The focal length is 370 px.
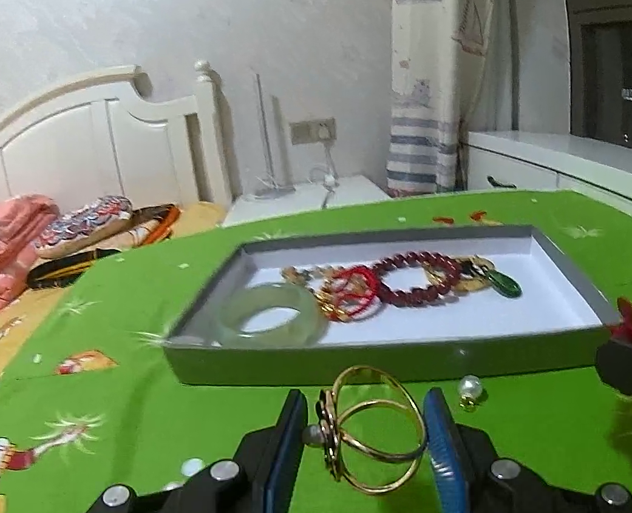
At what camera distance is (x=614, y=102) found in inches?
31.46

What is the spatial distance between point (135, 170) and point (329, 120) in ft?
2.61

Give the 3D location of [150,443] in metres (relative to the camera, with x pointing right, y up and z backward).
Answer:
(-0.104, -0.107, -0.189)

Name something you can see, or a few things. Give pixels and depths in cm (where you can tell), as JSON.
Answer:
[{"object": "shallow grey tray", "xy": [574, 279], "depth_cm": 23.9}, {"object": "dark red bead bracelet", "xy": [416, 279]}, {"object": "pale green jade bangle", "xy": [270, 315]}, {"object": "green pendant", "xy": [507, 285], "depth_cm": 26.8}]

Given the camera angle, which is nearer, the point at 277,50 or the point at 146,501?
the point at 146,501

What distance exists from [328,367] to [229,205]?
131.1 centimetres

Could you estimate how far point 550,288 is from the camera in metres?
0.27

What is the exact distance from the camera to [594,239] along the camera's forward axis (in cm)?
35.4

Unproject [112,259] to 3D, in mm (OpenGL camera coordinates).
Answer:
(-317, 6, -521)

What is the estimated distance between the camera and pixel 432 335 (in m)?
0.24

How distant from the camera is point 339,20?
49.51 inches

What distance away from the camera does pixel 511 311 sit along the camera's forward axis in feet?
0.82

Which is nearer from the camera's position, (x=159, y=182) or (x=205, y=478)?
(x=205, y=478)

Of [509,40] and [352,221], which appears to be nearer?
[352,221]

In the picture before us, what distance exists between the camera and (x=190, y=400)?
0.722 ft

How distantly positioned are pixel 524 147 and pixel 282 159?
970 mm

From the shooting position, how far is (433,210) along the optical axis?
1.590 ft

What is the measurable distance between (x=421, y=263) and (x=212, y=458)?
238 millimetres
